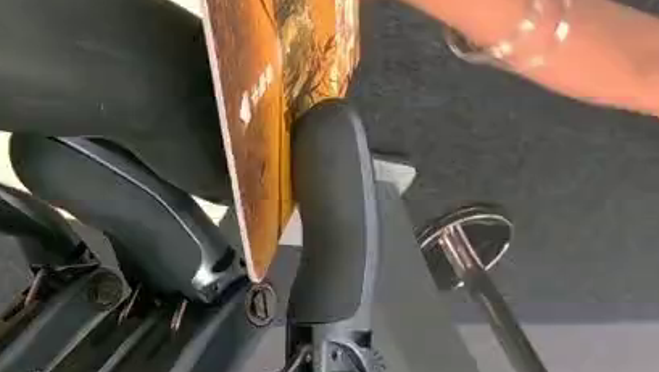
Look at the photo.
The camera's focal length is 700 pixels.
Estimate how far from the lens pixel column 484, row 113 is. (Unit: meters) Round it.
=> about 1.7 m
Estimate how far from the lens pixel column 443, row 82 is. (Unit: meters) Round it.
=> about 1.6 m
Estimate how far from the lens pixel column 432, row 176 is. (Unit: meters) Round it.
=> about 1.8 m
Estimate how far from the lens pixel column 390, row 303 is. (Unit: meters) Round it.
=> about 1.4 m
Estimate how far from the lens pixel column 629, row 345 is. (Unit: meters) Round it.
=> about 3.1 m
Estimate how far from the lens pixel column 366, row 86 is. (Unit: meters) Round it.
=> about 1.5 m
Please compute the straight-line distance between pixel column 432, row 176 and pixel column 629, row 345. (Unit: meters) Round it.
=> about 1.9 m
